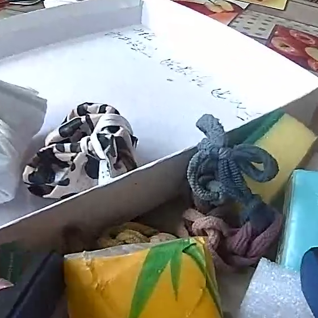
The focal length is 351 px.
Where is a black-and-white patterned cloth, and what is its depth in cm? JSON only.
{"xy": [84, 154], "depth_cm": 16.9}
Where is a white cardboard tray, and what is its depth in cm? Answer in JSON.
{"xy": [72, 216], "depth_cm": 14.6}
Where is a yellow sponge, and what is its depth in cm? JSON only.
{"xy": [285, 143], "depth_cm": 17.8}
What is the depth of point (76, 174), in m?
0.169
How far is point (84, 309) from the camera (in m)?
0.102
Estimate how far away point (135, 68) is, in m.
0.303
